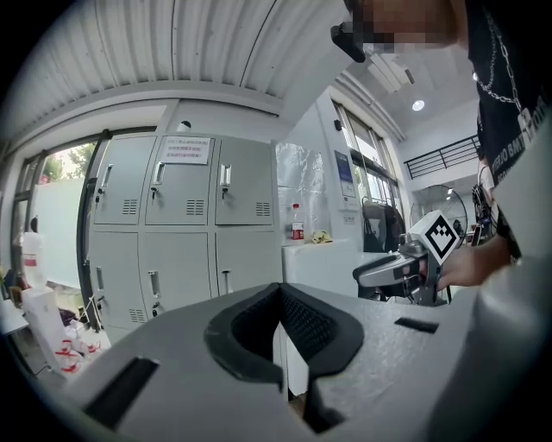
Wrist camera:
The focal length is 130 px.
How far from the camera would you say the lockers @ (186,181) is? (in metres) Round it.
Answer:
Around 0.48m.
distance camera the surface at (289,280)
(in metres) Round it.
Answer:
Around 0.60m.
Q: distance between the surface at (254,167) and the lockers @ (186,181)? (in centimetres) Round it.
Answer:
Around 31cm.
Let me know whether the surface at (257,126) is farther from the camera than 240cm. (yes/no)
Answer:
No.
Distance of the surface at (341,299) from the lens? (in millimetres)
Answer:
Around 71mm.
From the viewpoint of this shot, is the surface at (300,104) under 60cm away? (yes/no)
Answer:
No.
